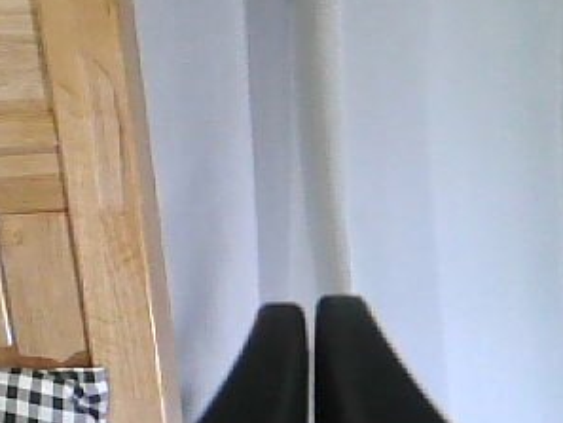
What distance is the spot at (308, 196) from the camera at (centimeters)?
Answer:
about 88.3 centimeters
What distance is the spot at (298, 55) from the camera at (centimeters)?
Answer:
about 85.1 centimeters
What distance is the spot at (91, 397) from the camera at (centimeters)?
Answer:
about 84.7 centimeters
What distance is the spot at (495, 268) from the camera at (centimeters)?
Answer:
about 90.3 centimeters
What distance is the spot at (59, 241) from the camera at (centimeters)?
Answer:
about 81.3 centimeters
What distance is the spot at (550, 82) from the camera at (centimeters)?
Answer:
about 84.3 centimeters
